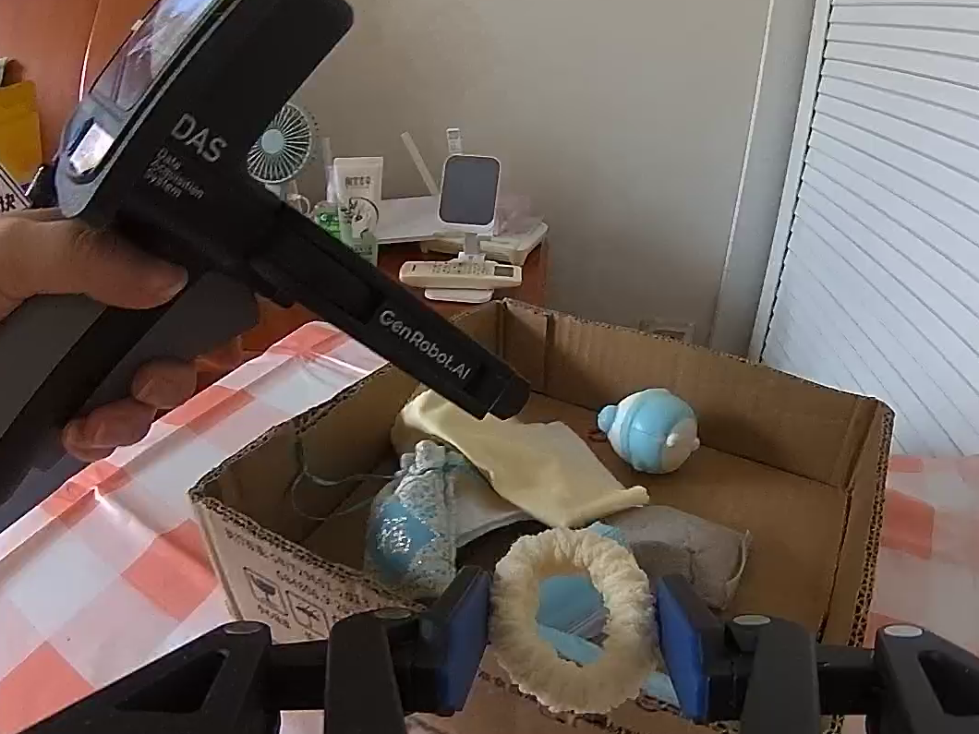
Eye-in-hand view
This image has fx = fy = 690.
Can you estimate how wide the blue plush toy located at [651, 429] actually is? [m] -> 0.045 meters
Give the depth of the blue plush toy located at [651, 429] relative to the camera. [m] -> 0.355 meters
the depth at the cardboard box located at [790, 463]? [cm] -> 39.2 centimeters
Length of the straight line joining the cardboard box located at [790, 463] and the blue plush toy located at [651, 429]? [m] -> 0.096 meters
